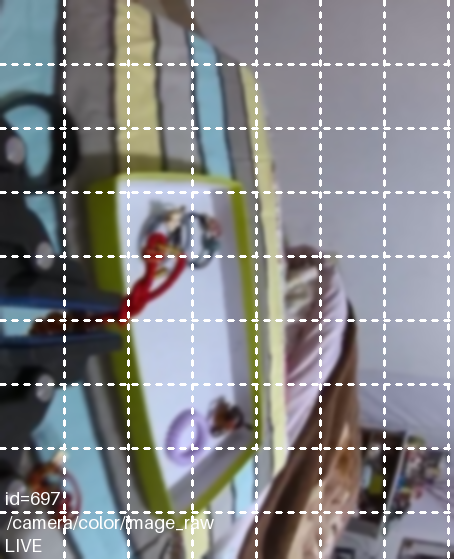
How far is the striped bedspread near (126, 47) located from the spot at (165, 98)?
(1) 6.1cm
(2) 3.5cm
1
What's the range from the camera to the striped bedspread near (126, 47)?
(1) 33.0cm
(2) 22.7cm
2
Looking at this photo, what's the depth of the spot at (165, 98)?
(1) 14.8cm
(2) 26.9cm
2
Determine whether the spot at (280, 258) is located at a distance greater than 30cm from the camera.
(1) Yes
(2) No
1
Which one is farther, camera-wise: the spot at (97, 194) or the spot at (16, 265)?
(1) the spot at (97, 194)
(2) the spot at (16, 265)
1
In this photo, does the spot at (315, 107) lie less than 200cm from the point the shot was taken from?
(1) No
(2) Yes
2
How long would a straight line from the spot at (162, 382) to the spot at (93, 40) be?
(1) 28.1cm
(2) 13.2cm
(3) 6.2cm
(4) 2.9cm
1
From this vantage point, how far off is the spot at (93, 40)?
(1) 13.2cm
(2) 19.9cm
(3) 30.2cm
2
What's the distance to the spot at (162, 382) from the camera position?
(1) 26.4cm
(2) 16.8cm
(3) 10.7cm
1
